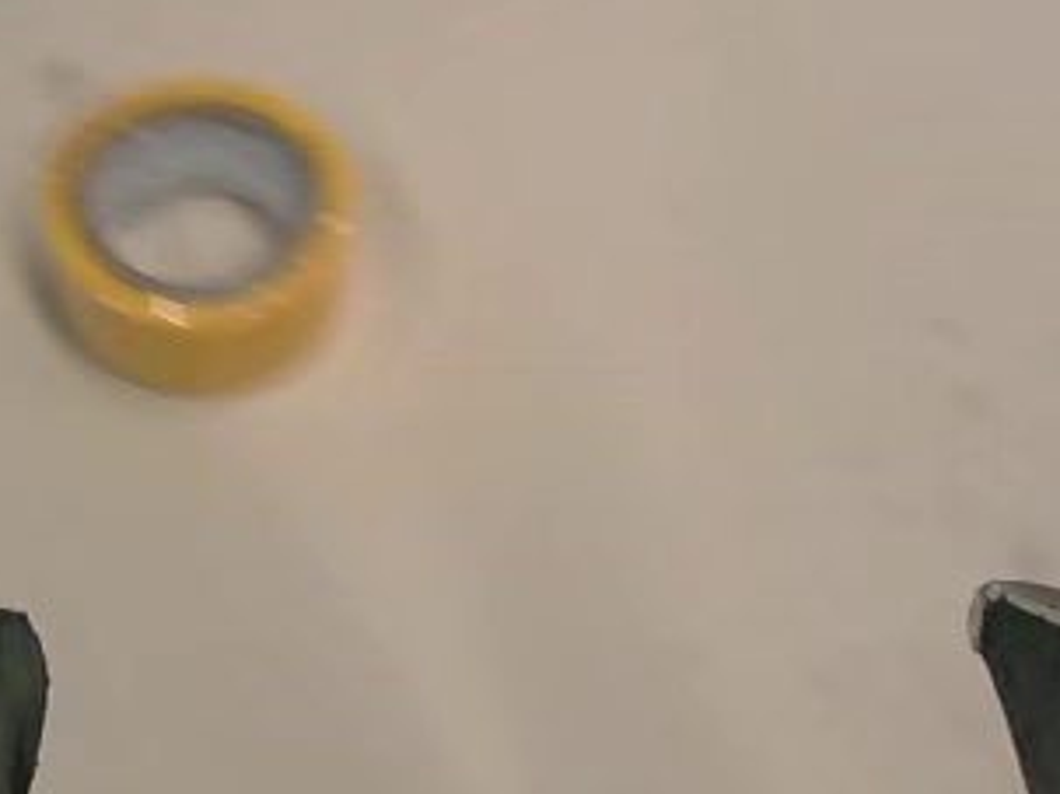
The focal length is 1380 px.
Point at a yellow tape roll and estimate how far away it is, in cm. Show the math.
Pixel: (159, 145)
Edge pixels: (40, 236), (348, 236)
Apparent span = 348 − 40 = 308 px
Real span ≈ 4.2 cm
Depth = focal length × real span ÷ apparent span = 1380 × 4.2 ÷ 308 = 18.8 cm
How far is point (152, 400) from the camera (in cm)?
19.1
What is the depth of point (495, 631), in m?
0.178
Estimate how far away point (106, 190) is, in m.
0.201
